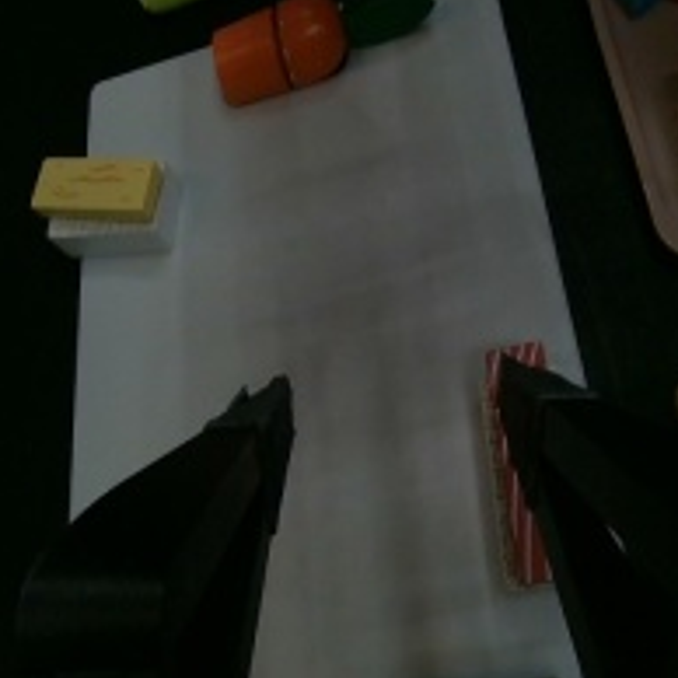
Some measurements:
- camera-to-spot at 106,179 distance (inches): 11.9
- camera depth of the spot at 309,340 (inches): 11.6
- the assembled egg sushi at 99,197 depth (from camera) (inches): 11.8
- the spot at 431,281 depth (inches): 11.3
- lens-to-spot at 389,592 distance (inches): 9.8
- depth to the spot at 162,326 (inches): 12.4
